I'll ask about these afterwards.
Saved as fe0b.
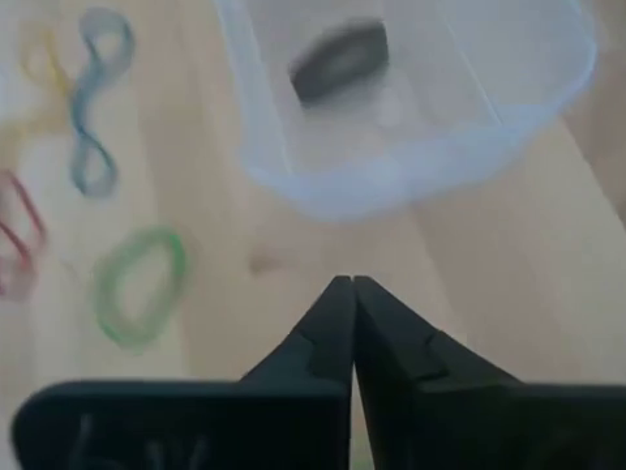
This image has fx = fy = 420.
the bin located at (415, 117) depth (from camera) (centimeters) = 24.2
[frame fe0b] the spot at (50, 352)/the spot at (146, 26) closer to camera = spot at (50, 352)
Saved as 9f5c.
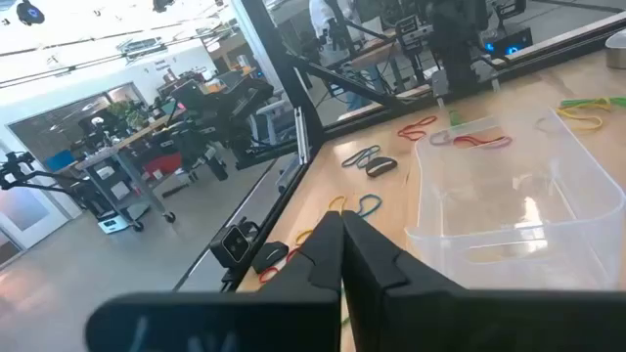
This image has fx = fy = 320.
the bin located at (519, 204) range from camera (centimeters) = 33.2
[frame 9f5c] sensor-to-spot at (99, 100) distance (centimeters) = 416.8
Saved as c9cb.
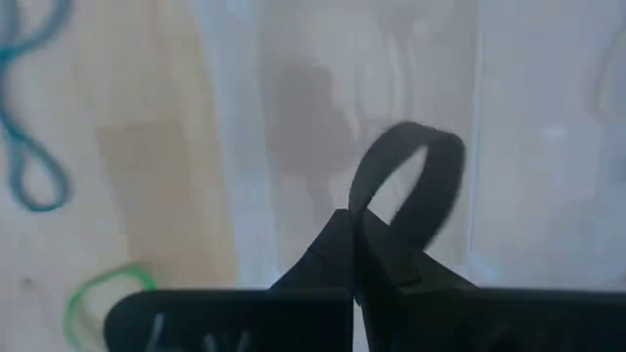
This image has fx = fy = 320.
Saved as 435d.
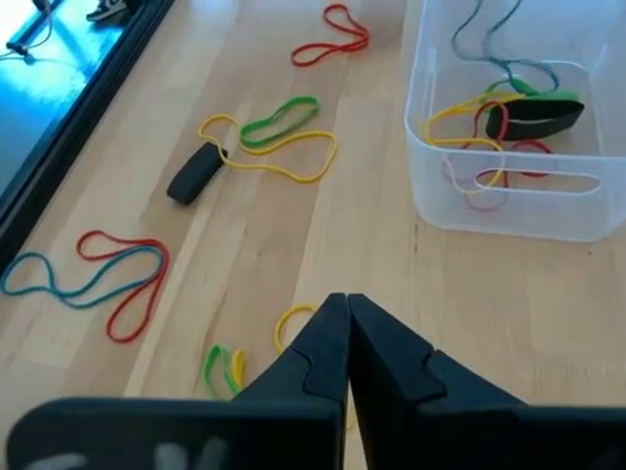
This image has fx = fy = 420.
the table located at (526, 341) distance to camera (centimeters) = 23.9
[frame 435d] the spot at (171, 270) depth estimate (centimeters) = 30.1
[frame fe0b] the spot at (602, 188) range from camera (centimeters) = 21.5
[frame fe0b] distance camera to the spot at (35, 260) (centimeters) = 26.1
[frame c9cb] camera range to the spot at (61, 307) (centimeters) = 19.2
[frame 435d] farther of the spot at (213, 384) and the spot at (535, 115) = spot at (535, 115)
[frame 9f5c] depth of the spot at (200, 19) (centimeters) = 472.1
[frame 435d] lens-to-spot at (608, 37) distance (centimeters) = 33.0
